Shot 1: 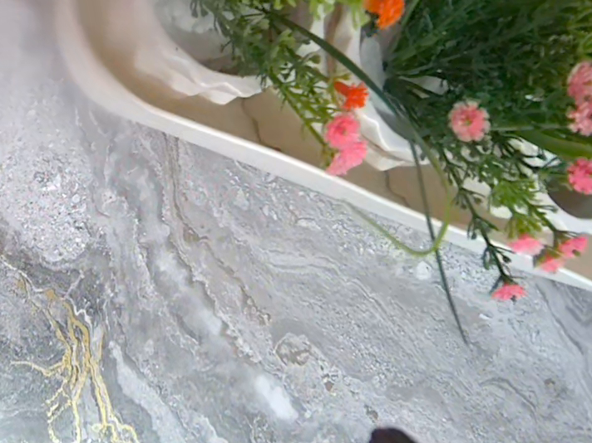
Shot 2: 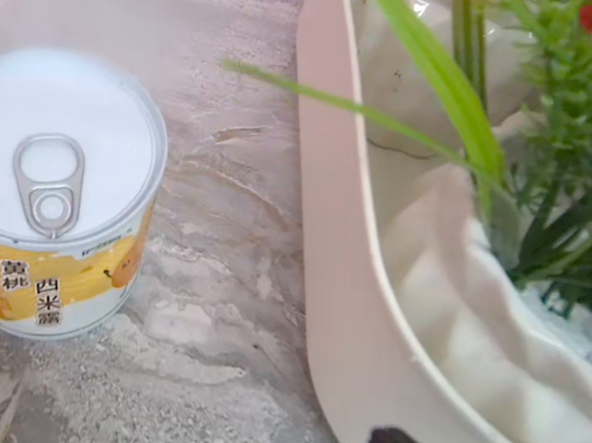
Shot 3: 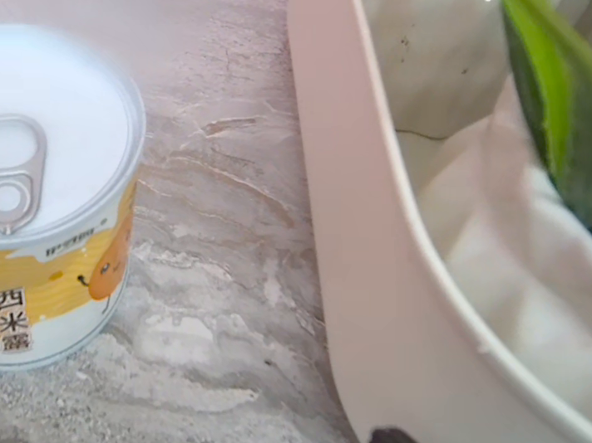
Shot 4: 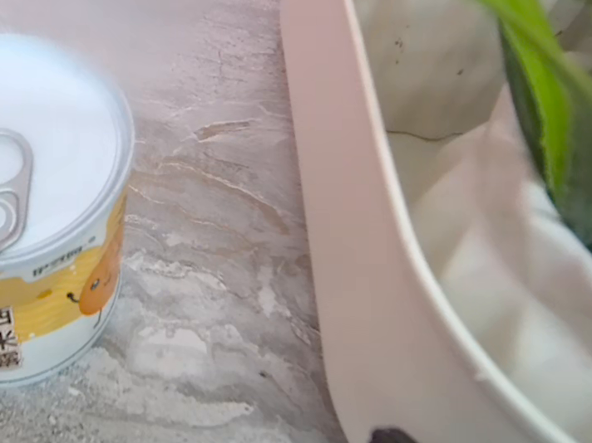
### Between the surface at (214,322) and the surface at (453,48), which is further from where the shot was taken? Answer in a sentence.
Checking the surface at (453,48) against the surface at (214,322), the farther from the camera turns out to be the surface at (453,48).

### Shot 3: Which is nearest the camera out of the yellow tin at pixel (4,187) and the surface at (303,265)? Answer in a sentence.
From the camera's viewpoint, the closer of the yellow tin at pixel (4,187) and the surface at (303,265) is the yellow tin at pixel (4,187).

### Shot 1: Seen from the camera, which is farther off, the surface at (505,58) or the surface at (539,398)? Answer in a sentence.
Comparing the surface at (505,58) with the surface at (539,398), the object at greater depth is the surface at (539,398).

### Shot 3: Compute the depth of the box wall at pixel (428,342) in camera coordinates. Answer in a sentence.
The box wall at pixel (428,342) appears at a camera distance of 122 mm.

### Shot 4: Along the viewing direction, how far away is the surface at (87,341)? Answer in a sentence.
The distance between the lens and the surface at (87,341) is 160 mm.

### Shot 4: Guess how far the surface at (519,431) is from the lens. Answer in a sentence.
Measured from the camera, the surface at (519,431) is 106 mm away.

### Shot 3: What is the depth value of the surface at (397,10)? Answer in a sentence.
The distance between the lens and the surface at (397,10) is 217 mm.

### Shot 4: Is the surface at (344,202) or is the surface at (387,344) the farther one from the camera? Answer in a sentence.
Between the surface at (344,202) and the surface at (387,344), the one lying at greater depth is the surface at (344,202).

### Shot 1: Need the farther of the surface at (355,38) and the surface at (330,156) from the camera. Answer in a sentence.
In terms of distance to the camera, between the surface at (355,38) and the surface at (330,156) the larger belongs to the surface at (355,38).

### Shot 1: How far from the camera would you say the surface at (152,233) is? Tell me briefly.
The surface at (152,233) sits 282 mm from the camera.

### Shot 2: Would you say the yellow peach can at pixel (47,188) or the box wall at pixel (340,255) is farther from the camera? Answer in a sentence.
As for the yellow peach can at pixel (47,188) and the box wall at pixel (340,255), the farther away is the box wall.

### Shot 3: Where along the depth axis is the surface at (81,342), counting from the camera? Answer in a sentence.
Looking through the camera, the surface at (81,342) is about 160 mm away.

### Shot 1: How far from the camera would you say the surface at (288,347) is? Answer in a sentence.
From where the picture was taken, the surface at (288,347) is about 333 mm away.

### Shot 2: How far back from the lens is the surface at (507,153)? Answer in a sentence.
The surface at (507,153) lies at roughly 146 mm from the camera.

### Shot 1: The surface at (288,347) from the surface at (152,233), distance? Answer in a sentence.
A string stretched from the surface at (288,347) to the surface at (152,233) would measure 99 mm.

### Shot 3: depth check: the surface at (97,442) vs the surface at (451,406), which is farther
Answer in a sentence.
Of the surface at (97,442) and the surface at (451,406), the one farther from the camera is the surface at (97,442).

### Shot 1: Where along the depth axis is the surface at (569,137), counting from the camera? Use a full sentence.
The distance between the camera and the surface at (569,137) comes out to 212 mm.

